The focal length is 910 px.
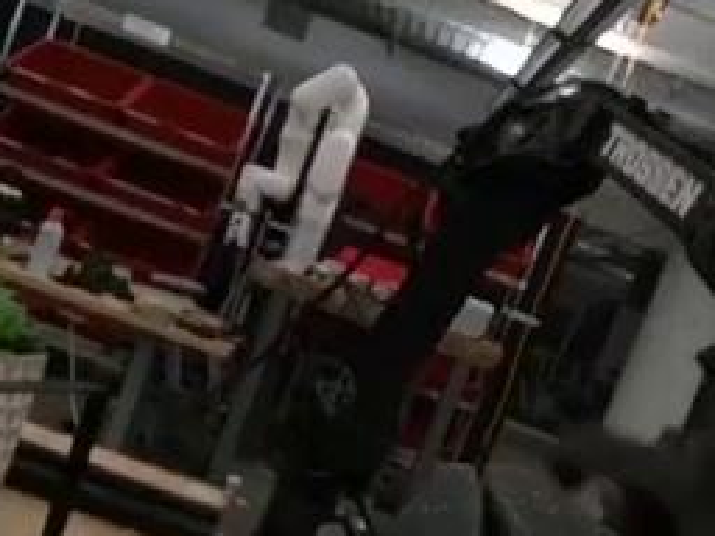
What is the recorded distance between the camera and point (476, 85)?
15.568 feet

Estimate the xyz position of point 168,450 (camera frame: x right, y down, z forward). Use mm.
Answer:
(-627, 614, 3017)

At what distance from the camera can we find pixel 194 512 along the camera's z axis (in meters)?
0.788

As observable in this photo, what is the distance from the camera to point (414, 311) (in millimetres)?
680

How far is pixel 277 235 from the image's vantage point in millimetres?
2896

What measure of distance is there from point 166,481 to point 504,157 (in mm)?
454

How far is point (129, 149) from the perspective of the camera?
3602 mm

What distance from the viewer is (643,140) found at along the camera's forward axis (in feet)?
1.702

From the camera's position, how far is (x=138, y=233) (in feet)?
11.571

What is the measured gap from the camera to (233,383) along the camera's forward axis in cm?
296.9

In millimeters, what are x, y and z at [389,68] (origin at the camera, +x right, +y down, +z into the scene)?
(171, -1003, 4707)

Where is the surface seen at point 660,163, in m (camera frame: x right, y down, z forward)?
(0.169, -0.058, 0.502)

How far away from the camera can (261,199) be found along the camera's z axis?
2884 millimetres
